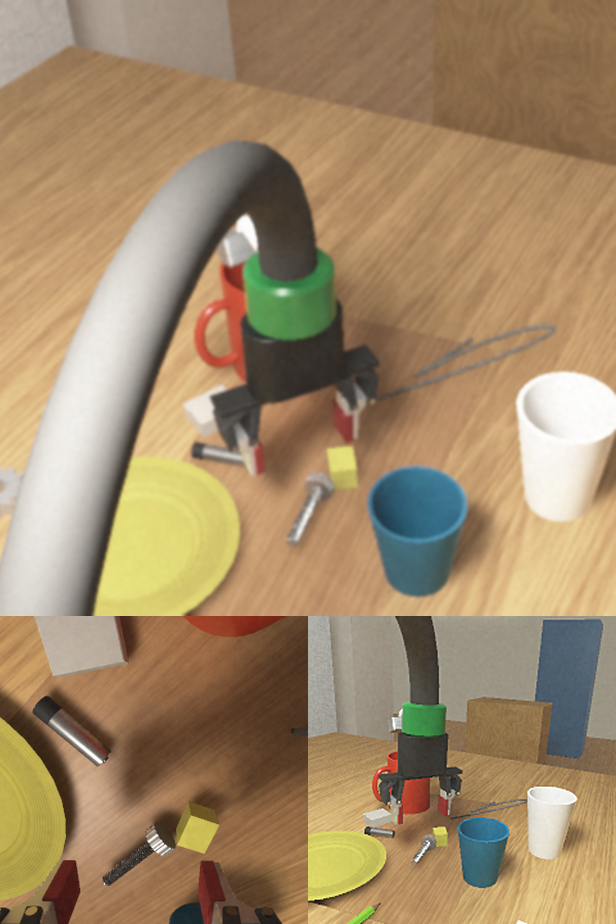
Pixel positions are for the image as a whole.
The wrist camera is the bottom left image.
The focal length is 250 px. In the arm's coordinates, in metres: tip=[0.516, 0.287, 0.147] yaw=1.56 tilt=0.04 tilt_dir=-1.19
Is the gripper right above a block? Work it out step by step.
Block: pixel (197, 827)
Going straight down, the gripper lands at: (146, 824)
Offset right in the image ≈ 0.036 m
Offset up in the image ≈ 0.011 m
Image right, in the arm's axes = (cos(yaw), sin(yaw)) = (cos(1.56), sin(1.56)) = (0.011, 1.000)
Image up, in the arm's axes = (-sin(yaw), cos(yaw)) = (-1.000, 0.011)
Move = offset right × image right + offset up × image up = 0.036 × (0.011, 1.000) + 0.011 × (-1.000, 0.011) = (-0.011, 0.036) m
New position = tip + move = (0.516, 0.287) + (-0.011, 0.036) = (0.505, 0.323) m
Distance to move = √((-0.011)² + 0.036²) = 0.038 m
Lined up (within 0.02 m)? 0.038 ≥ 0.02, so no
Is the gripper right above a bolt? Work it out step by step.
Bolt: pixel (157, 841)
Going straight down, the gripper lands at: (146, 824)
Offset right in the image ≈ 0.009 m
Offset up in the image ≈ 0.000 m
Image right, in the arm's axes = (cos(yaw), sin(yaw)) = (cos(1.56), sin(1.56)) = (0.011, 1.000)
Image up, in the arm's axes = (-sin(yaw), cos(yaw)) = (-1.000, 0.011)
Move = offset right × image right + offset up × image up = 0.009 × (0.011, 1.000) + 0.000 × (-1.000, 0.011) = (0.000, 0.009) m
New position = tip + move = (0.516, 0.287) + (0.000, 0.009) = (0.516, 0.296) m
Distance to move = √(0.000² + 0.009²) = 0.009 m
Lined up (within 0.02 m)? 0.009 < 0.02, so yes
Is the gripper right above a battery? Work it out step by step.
Battery: pixel (71, 730)
Going straight down, the gripper lands at: (146, 824)
Offset right in the image ≈ -0.044 m
Offset up in the image ≈ 0.073 m
Image right, in the arm's axes = (cos(yaw), sin(yaw)) = (cos(1.56), sin(1.56)) = (0.011, 1.000)
Image up, in the arm's axes = (-sin(yaw), cos(yaw)) = (-1.000, 0.011)
Move = offset right × image right + offset up × image up = -0.044 × (0.011, 1.000) + 0.073 × (-1.000, 0.011) = (-0.073, -0.043) m
New position = tip + move = (0.516, 0.287) + (-0.073, -0.043) = (0.443, 0.244) m
Distance to move = √((-0.073)² + (-0.043)²) = 0.085 m
Lined up (within 0.02 m)? 0.085 ≥ 0.02, so no
